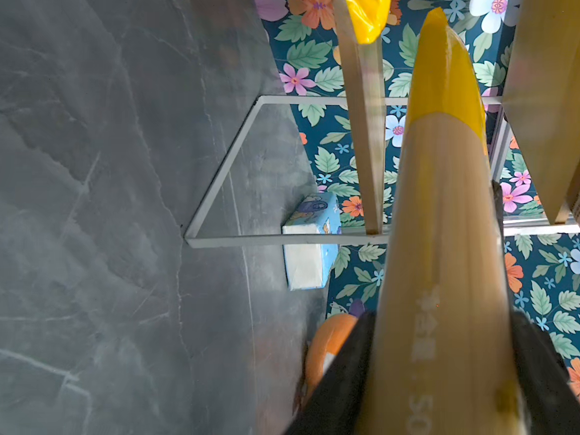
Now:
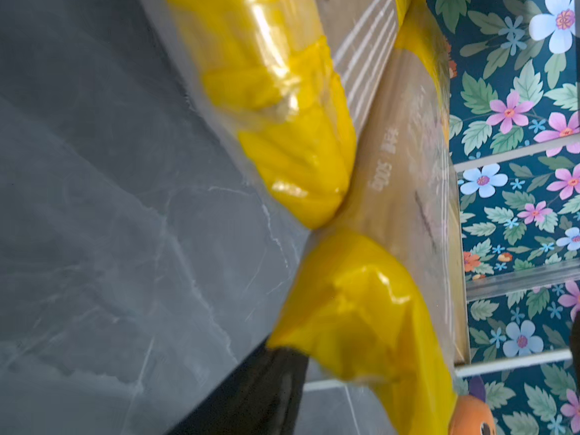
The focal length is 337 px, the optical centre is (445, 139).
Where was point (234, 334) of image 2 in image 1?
[164, 181]
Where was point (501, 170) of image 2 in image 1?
hidden
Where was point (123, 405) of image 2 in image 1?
[72, 197]
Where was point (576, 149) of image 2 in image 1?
hidden
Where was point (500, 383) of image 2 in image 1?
hidden
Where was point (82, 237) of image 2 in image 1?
[51, 32]
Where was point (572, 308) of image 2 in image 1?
hidden
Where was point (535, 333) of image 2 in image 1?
hidden
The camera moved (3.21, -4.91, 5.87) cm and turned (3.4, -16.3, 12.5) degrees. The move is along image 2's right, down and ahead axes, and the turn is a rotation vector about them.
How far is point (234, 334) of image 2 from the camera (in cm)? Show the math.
Match in image 1: (164, 181)
Lens distortion: small, but non-square pixels can throw off triangulation
Depth ≈ 24.8 cm
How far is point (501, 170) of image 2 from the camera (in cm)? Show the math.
Match in image 1: hidden, so can't triangulate
Depth ≈ 61.5 cm
